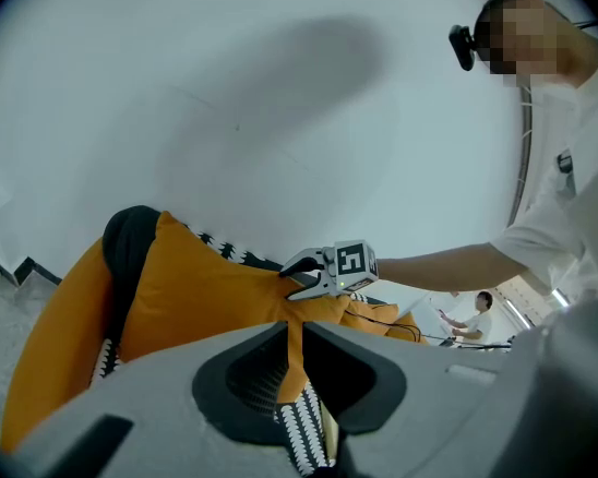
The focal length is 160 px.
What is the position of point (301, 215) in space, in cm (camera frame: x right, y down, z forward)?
(0.8, -7.0, 48.7)

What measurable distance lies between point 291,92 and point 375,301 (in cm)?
109.0

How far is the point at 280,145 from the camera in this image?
0.36m

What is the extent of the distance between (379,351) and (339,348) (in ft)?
0.06

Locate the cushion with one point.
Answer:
(198,299)

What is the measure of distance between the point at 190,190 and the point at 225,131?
16.3 cm

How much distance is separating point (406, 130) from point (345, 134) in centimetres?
23.3

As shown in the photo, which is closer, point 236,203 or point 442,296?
point 236,203

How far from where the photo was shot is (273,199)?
432mm

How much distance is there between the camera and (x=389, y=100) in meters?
0.35

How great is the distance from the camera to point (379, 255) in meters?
0.72

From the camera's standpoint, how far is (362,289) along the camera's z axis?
0.85 metres

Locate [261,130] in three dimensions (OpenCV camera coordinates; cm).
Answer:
(-8.3, -24.7, 33.0)

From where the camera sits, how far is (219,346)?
0.226 feet

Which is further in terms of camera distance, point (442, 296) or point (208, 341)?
point (442, 296)

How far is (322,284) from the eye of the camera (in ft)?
1.06

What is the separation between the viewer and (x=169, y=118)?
9.81 inches
